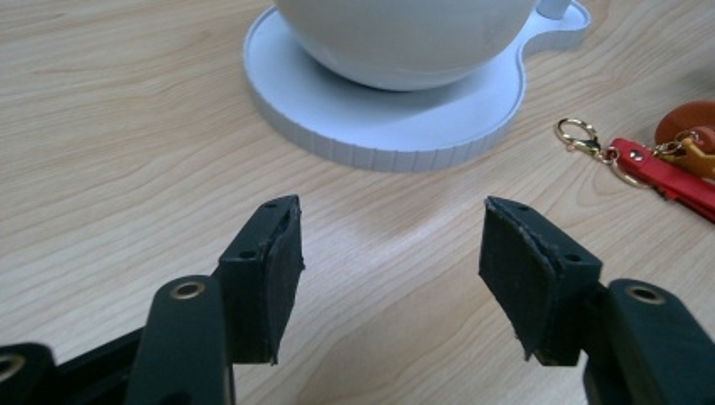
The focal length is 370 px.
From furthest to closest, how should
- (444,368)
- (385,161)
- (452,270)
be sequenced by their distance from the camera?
(385,161) > (452,270) > (444,368)

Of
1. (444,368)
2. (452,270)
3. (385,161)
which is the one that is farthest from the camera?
(385,161)

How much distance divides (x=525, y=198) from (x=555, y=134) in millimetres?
57

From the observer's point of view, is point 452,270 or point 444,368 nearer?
point 444,368

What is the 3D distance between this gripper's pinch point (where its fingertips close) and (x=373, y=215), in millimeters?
54

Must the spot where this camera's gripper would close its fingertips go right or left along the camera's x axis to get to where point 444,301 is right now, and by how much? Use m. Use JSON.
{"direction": "right", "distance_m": 0.025}

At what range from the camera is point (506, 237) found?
0.287ft

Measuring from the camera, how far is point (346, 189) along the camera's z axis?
0.175m

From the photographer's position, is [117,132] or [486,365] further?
[117,132]

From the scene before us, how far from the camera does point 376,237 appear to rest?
16.1cm

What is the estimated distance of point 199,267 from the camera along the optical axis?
0.145 metres

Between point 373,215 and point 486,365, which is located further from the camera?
point 373,215

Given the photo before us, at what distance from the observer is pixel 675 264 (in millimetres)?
167

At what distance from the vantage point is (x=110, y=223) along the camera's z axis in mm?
152

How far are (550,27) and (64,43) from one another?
0.314 m

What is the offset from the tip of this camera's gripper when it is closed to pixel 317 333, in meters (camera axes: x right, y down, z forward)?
(-0.024, 0.041, 0.022)

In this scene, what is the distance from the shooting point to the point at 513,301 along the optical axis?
0.279 feet

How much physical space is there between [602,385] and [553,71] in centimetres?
23.8

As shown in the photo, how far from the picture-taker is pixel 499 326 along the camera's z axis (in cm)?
14.4

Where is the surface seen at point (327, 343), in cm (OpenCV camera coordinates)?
(-1.1, 5.1, 13.4)

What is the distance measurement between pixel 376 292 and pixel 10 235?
0.486 feet

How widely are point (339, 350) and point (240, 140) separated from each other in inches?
4.46

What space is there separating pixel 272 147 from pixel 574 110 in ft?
0.605

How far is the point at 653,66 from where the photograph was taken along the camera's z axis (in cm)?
26.3

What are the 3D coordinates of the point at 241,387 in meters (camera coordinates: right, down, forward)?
(-0.039, 0.062, 0.123)

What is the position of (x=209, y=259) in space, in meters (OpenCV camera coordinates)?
(-0.060, 0.023, 0.148)

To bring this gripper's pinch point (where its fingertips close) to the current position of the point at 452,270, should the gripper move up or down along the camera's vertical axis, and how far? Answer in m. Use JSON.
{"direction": "down", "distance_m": 0.021}
